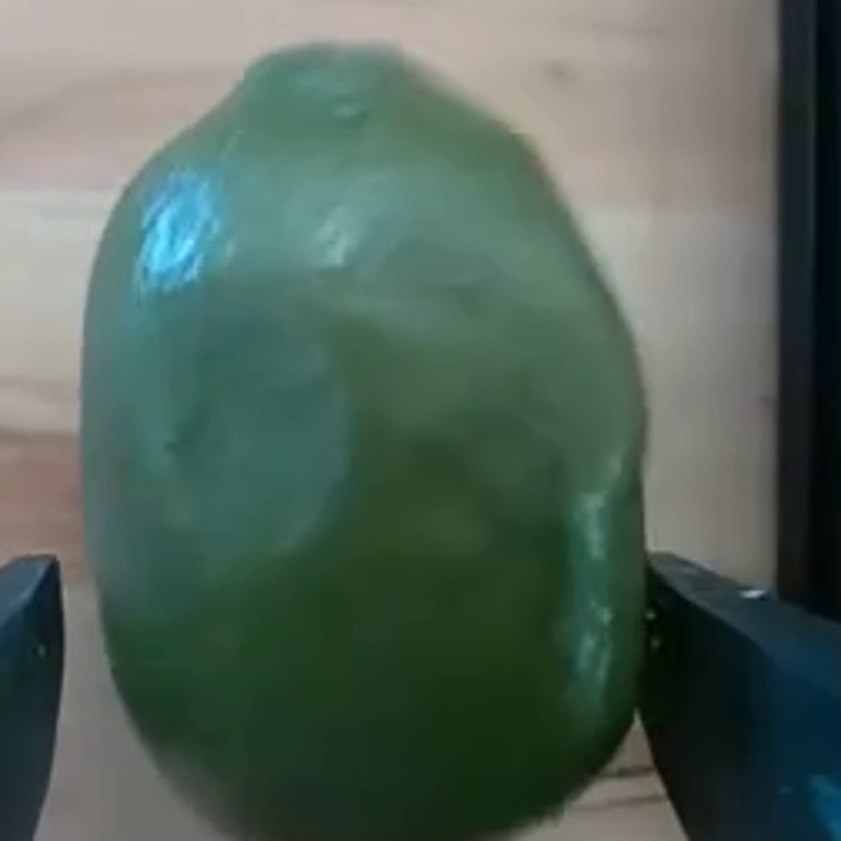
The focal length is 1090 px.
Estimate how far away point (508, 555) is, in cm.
8.4
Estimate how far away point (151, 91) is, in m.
0.123
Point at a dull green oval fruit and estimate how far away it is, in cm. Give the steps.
Position in the image: (365, 448)
Edge pixels: (85, 457), (642, 457)
Apparent span = 642 − 85 = 557 px
Real span ≈ 4.5 cm
Depth = focal length × real span / apparent span = 1090 × 4.5 / 557 = 8.8 cm
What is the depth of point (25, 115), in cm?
12.1
